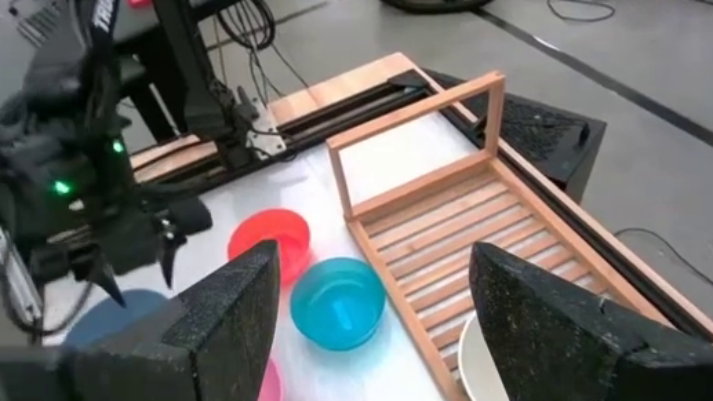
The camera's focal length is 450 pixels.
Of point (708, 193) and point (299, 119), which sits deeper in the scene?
Point (708, 193) is further.

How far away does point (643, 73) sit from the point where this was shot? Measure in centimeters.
Point (643, 73) sits about 225.2 cm away.

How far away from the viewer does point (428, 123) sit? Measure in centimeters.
I'd estimate 83.7 cm.

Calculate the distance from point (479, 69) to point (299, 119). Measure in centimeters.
Approximately 186.7 cm.

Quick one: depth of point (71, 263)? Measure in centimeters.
Close to 43.7 cm.

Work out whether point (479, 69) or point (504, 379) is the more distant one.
Farther: point (479, 69)

